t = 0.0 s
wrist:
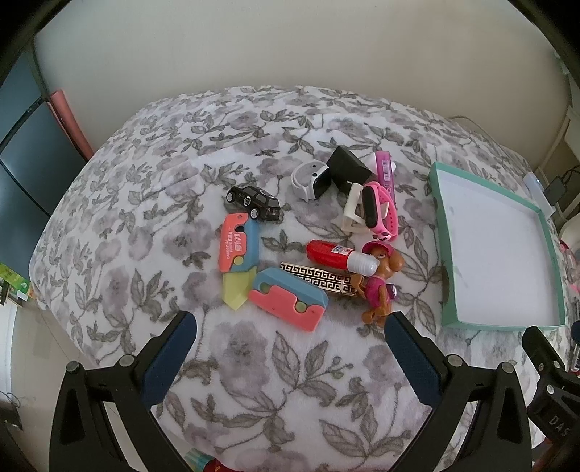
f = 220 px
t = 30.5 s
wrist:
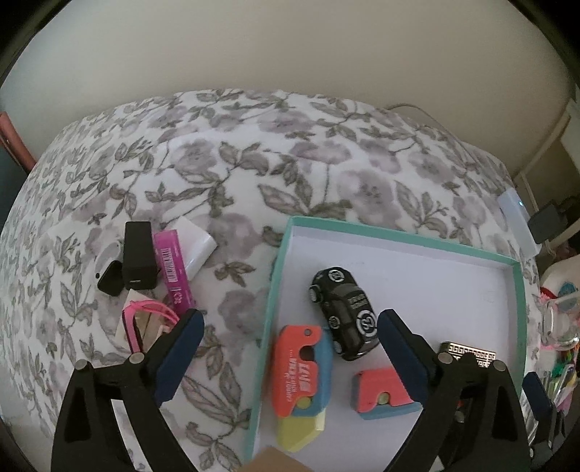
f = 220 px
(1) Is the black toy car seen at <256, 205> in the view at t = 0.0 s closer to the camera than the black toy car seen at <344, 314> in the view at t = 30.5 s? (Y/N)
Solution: N
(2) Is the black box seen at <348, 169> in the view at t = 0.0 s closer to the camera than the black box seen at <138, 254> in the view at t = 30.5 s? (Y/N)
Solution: N
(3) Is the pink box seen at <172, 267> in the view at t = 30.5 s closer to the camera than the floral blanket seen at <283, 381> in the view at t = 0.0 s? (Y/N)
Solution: Y
